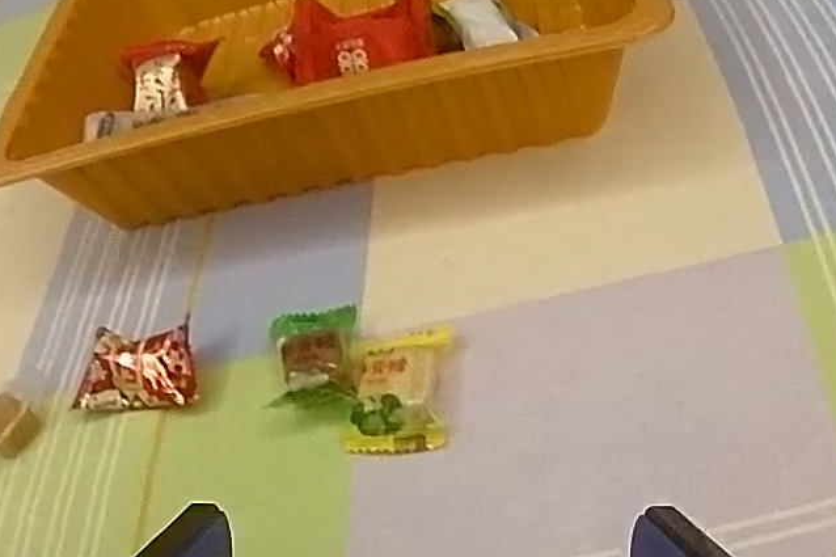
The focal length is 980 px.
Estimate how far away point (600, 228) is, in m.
0.341
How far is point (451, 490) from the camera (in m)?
0.284
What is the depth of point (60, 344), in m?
0.376
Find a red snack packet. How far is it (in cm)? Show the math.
Position in the image: (336, 43)
Edge pixels: (292, 42), (432, 26)
Span in the image = sqrt((432 - 292)**2 + (42 - 26)**2) = 141 px
True span ~ 6.2 cm
Distance = focal length * true span / span in the image = 980 * 6.2 / 141 = 43.1 cm
